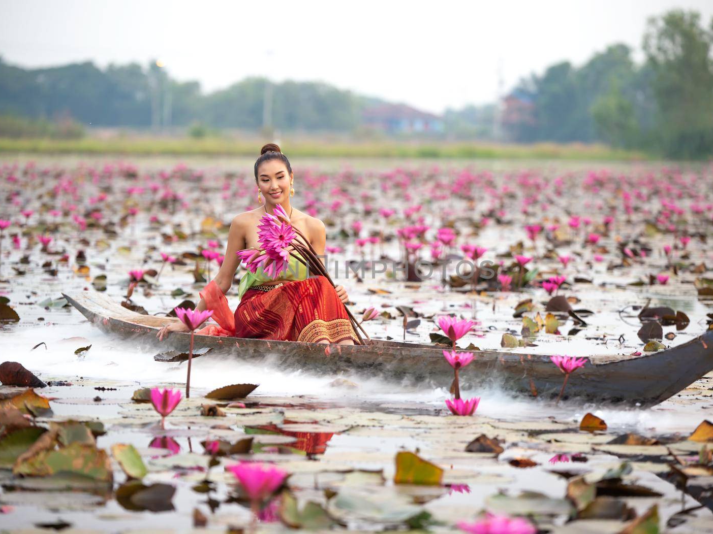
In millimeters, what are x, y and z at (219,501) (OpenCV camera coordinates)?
(-356, 609, 4781)

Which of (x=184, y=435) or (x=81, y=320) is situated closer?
(x=184, y=435)

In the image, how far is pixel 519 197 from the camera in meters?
34.9

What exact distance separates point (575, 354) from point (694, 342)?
2.89 metres

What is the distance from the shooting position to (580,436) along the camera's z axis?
613 cm

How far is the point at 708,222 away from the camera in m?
24.4

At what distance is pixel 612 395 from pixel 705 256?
11622 millimetres

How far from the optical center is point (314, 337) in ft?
27.5

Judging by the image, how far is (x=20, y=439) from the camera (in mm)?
5315

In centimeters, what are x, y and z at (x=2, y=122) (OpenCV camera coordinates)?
(-1345, -549, 7014)

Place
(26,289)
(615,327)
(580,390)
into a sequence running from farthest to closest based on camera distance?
(26,289) > (615,327) > (580,390)

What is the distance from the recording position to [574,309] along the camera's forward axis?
12095mm

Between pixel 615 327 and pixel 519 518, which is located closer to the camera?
pixel 519 518

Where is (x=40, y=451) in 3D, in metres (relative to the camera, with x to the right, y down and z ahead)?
(-0.88, 0.51, 5.13)

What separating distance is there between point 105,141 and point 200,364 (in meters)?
70.1

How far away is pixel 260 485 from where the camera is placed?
4104 millimetres

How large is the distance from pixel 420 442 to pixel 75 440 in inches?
47.5

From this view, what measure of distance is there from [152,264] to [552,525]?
11.8 metres

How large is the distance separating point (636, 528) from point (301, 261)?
4337 mm

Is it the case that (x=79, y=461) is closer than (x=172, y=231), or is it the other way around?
(x=79, y=461)

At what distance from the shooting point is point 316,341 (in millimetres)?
8354

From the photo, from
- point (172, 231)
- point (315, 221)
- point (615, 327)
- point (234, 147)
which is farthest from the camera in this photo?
point (234, 147)

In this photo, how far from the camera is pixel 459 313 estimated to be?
38.8ft
